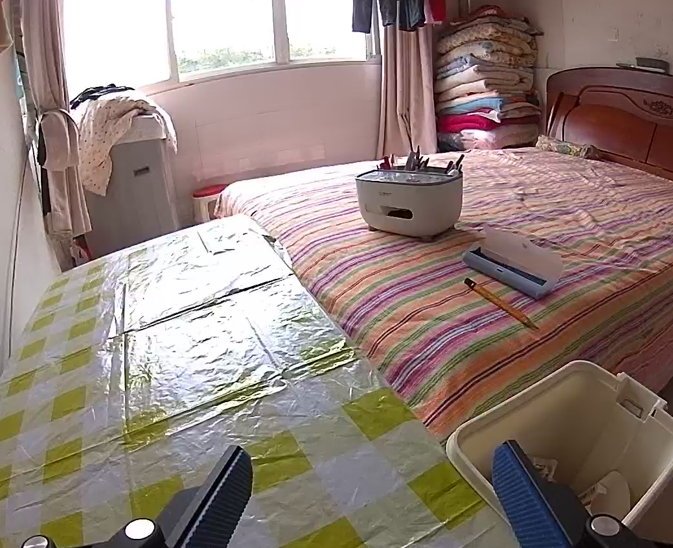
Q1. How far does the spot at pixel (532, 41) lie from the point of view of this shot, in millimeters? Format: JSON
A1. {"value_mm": 2241}

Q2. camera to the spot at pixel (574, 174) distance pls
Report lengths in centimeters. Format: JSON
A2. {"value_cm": 136.9}

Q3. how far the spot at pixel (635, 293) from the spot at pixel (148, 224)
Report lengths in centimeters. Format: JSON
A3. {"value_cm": 209.1}

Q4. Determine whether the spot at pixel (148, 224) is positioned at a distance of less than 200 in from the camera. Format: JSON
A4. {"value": true}

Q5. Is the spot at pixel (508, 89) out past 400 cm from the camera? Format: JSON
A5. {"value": false}

